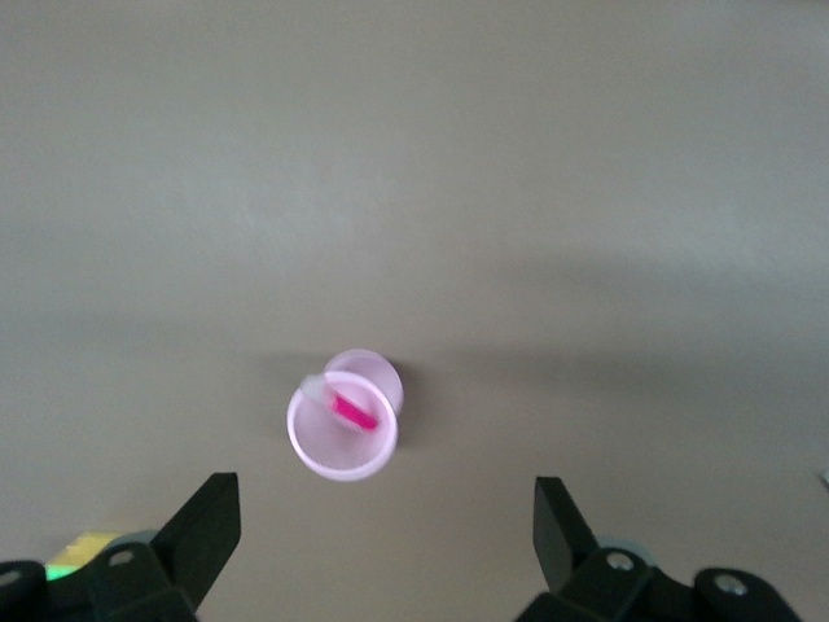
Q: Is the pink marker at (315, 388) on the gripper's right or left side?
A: It's left for the pink marker at (315, 388).
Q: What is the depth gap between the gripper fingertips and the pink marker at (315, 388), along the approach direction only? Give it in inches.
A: That'd be 9.2 in.
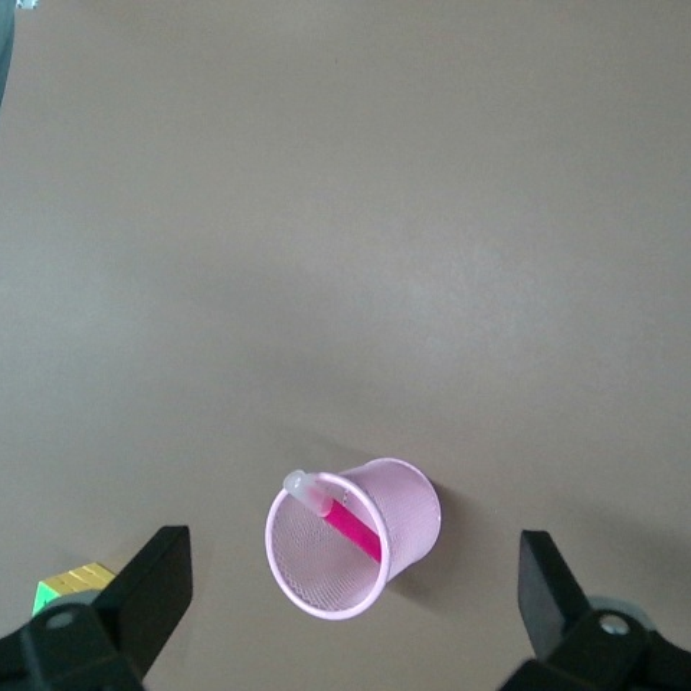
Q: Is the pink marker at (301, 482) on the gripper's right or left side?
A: It's left for the pink marker at (301, 482).
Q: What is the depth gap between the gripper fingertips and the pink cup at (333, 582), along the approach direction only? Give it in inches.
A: That'd be 8.2 in.
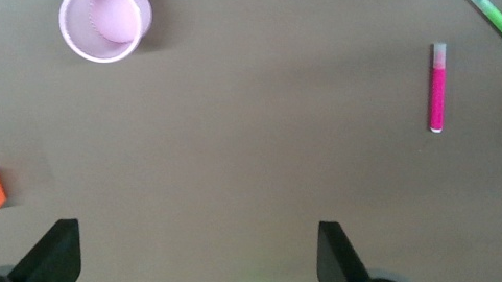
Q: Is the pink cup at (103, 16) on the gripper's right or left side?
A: It's left for the pink cup at (103, 16).
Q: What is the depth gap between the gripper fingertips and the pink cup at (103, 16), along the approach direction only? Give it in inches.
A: That'd be 14.8 in.
